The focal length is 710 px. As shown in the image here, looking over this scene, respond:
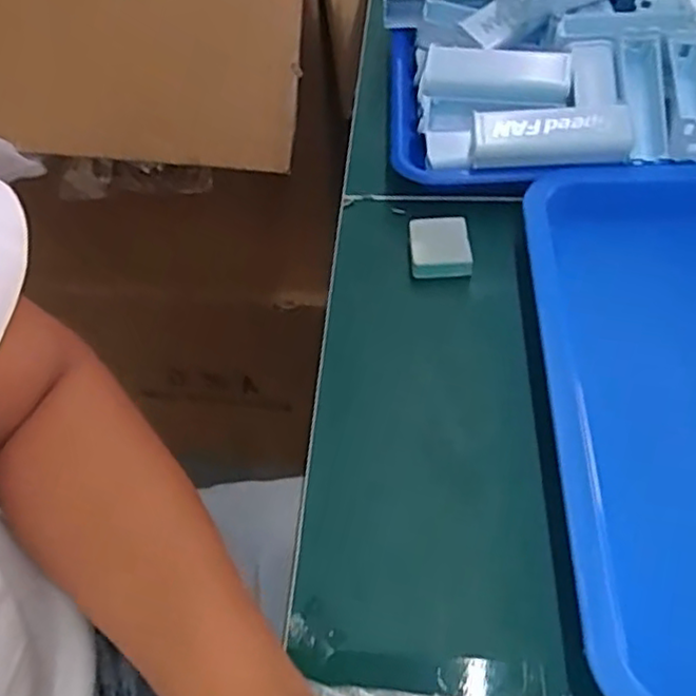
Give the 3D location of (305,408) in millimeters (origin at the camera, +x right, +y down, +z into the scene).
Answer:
(-66, 93, 1097)

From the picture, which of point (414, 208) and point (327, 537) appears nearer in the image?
point (327, 537)

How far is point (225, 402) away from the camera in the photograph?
114.8 centimetres

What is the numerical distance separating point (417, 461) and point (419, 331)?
0.292ft

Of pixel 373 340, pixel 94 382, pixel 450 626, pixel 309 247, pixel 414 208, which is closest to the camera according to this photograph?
pixel 450 626

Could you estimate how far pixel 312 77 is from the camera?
65.5cm

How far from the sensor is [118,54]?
560mm

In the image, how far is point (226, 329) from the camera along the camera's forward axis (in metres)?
0.961

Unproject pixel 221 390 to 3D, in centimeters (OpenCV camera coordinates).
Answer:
(-19.3, 6.5, 108.9)

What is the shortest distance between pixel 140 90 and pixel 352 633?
44.5cm

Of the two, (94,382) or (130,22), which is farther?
(130,22)

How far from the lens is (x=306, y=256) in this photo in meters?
0.821

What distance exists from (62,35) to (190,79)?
10.4cm

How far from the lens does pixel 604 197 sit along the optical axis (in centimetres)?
46.8

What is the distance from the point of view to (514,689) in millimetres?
313

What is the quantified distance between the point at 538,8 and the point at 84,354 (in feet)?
1.332

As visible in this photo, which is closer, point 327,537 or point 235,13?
point 327,537

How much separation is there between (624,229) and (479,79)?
153mm

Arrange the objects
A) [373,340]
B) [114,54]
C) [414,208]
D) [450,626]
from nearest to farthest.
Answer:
[450,626] → [373,340] → [414,208] → [114,54]

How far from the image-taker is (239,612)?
1.019 feet

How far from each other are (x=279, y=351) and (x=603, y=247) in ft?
1.858

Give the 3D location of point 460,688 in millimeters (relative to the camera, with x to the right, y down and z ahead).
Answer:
(49, 150, 314)

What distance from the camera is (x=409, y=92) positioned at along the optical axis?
57.6 cm
